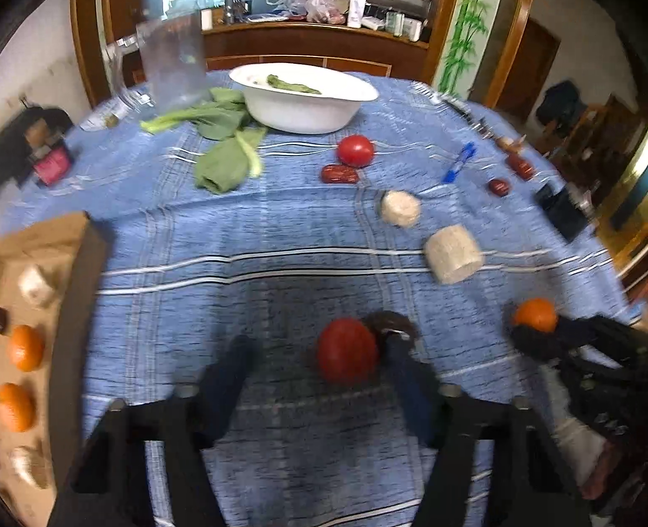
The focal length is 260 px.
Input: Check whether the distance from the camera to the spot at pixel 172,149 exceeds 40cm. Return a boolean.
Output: False
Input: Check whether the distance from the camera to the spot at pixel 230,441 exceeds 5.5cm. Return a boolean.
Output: True
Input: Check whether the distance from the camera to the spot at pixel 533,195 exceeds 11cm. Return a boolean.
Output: True
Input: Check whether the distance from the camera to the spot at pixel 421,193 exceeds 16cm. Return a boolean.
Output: True
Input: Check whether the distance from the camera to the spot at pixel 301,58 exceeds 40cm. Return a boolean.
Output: True
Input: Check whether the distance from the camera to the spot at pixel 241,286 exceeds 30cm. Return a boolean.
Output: False
